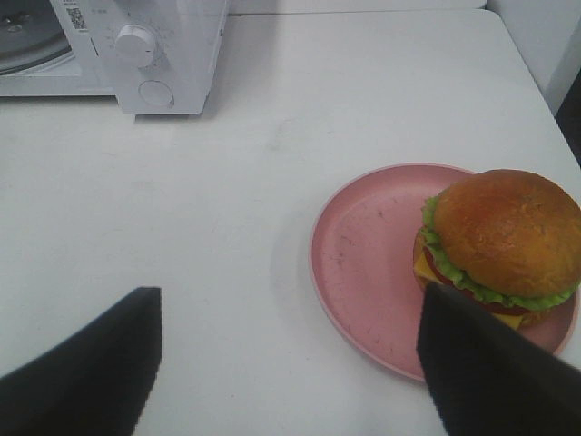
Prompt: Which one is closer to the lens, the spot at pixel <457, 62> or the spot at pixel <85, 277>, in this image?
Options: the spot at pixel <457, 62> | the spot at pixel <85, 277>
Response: the spot at pixel <85, 277>

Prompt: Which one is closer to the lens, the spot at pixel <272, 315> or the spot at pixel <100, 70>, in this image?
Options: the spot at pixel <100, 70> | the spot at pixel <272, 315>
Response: the spot at pixel <272, 315>

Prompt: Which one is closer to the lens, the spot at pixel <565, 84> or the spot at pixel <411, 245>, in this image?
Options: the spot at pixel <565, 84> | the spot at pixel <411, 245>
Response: the spot at pixel <411, 245>

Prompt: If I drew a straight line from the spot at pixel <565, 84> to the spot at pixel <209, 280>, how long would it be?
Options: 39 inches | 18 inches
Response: 18 inches

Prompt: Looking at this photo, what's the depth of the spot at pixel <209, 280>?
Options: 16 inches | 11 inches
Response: 16 inches

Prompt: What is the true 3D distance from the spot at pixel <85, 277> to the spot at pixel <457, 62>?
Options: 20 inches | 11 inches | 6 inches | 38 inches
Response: 20 inches

